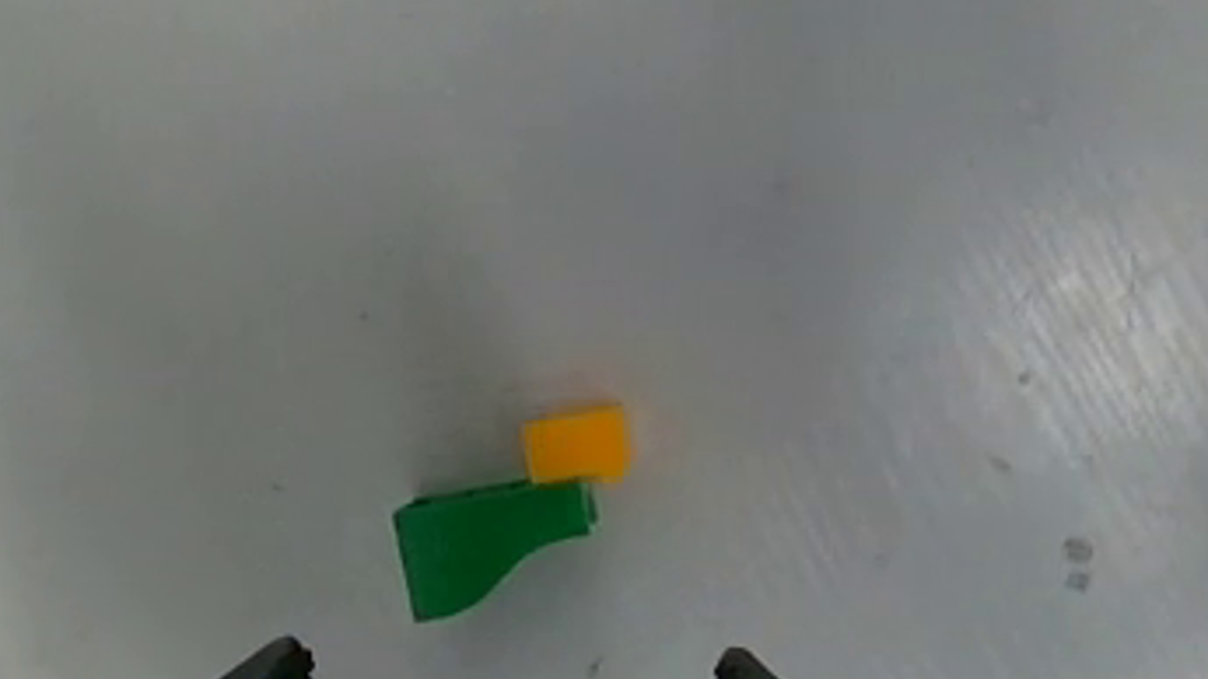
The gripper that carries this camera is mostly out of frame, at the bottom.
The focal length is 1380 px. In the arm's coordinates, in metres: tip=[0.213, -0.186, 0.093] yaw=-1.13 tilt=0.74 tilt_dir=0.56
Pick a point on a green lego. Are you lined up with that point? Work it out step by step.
Green lego: at (481, 544)
Spot straight below the gripper: (593, 538)
Offset right in the picture ≈ -0.016 m
Offset up in the picture ≈ 0.001 m
Picture right, in the arm's axes = (cos(yaw), sin(yaw)) = (cos(-1.13), sin(-1.13)) = (0.427, -0.904)
Picture up, in the arm's axes = (-sin(yaw), cos(yaw)) = (0.904, 0.427)
Move = offset right · picture right + offset up · picture up = -0.016 · (0.427, -0.904) + 0.001 · (0.904, 0.427) = (-0.006, 0.015) m
Goal = tip + move = (0.213, -0.186) + (-0.006, 0.015) = (0.207, -0.171) m
Distance to move = √((-0.006)² + 0.015²) = 0.016 m
Lined up (within 0.02 m)? 0.016 < 0.02, so yes
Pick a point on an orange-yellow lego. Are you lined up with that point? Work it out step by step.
Orange-yellow lego: at (575, 435)
Spot straight below the gripper: (593, 538)
Offset right in the picture ≈ -0.001 m
Offset up in the picture ≈ 0.019 m
Picture right, in the arm's axes = (cos(yaw), sin(yaw)) = (cos(-1.13), sin(-1.13)) = (0.427, -0.904)
Picture up, in the arm's axes = (-sin(yaw), cos(yaw)) = (0.904, 0.427)
Move = offset right · picture right + offset up · picture up = -0.001 · (0.427, -0.904) + 0.019 · (0.904, 0.427) = (0.017, 0.009) m
Goal = tip + move = (0.213, -0.186) + (0.017, 0.009) = (0.230, -0.177) m
Distance to move = √(0.017² + 0.009²) = 0.019 m
Lined up (within 0.02 m)? 0.019 < 0.02, so yes
